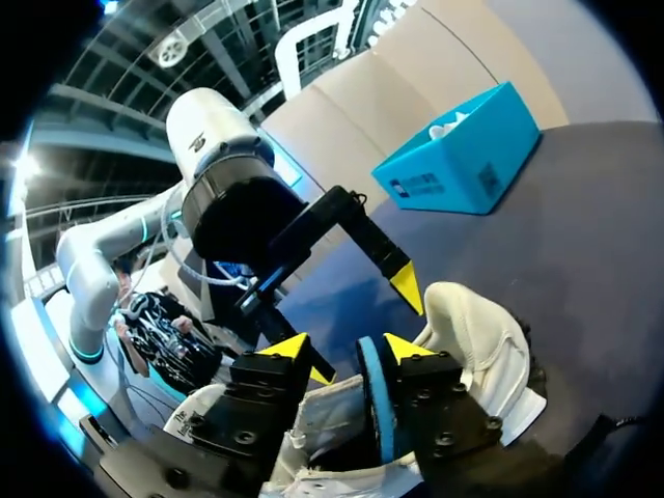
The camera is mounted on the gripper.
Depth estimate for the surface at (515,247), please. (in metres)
It's roughly 0.207 metres from the lens.
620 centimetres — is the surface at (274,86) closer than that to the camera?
Yes
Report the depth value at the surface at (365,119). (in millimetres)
The camera is 1736 millimetres from the surface at (365,119).
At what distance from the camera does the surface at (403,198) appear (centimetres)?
It's 54.5 centimetres away.
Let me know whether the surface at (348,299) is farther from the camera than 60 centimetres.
No
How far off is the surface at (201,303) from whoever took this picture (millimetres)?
I'd estimate 1700 millimetres.
